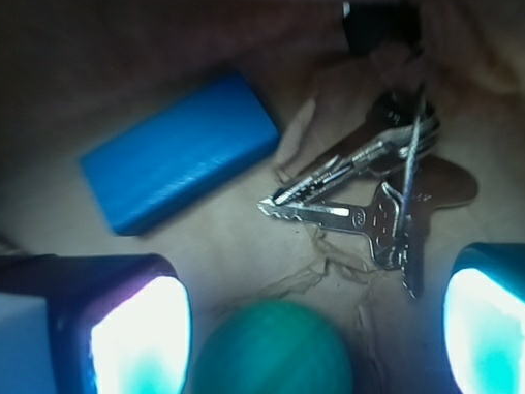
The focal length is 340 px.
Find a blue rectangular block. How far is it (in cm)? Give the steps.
Pixel: (179, 165)
Edge pixels: (98, 203), (263, 104)
Apparent size = √((263 − 98)² + (203 − 104)²) = 192 px
Real size ≈ 6.2 cm
Distance = focal length × real size ÷ apparent size = 340 × 6.2 ÷ 192 = 11.0 cm
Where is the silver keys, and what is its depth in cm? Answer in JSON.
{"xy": [384, 217], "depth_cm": 11.6}
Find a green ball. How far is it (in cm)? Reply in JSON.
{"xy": [272, 356], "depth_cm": 7.8}
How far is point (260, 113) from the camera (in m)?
0.12
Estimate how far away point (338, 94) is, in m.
0.13
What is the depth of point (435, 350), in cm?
10.3
